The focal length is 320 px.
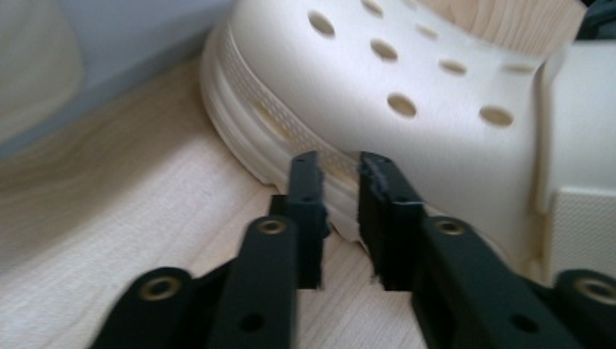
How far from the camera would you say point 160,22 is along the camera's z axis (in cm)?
14.5

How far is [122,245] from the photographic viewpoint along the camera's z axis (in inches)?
4.60

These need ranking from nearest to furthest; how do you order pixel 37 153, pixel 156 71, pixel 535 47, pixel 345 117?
pixel 345 117 → pixel 37 153 → pixel 156 71 → pixel 535 47

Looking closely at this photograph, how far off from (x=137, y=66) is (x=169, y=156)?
41 millimetres

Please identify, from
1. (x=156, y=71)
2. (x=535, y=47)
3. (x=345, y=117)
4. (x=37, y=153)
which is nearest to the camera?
(x=345, y=117)

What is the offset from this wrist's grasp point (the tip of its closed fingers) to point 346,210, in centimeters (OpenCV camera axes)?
(0.4, 1.1, 0.6)

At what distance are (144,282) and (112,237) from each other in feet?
0.232

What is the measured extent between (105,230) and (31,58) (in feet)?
0.199

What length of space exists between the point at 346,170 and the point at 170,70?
102mm

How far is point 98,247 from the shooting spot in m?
0.114

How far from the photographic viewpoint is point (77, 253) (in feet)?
0.364

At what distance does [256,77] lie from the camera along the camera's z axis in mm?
113

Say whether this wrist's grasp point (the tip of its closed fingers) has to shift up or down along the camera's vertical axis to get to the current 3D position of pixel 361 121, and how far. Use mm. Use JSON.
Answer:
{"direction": "up", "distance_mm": 18}

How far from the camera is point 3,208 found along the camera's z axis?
10.9 cm

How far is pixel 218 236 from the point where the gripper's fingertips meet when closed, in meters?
0.055

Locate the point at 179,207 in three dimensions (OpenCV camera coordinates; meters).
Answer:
(-0.053, 0.013, 0.129)

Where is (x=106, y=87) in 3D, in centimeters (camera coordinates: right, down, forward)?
(-8.3, -3.6, 12.8)

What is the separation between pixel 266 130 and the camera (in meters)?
0.108

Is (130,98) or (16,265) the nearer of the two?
(16,265)

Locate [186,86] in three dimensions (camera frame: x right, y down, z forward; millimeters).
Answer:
(-58, -42, 149)

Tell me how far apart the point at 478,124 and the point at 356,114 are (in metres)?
0.035

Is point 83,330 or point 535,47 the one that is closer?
point 83,330

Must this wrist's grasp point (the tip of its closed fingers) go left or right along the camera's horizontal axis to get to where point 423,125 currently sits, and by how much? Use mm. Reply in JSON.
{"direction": "right", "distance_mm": 25}

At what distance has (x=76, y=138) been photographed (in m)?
0.125

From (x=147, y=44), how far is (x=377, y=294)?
152 mm

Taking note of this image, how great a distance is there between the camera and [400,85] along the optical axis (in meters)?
0.098

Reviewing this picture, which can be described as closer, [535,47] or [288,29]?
[288,29]
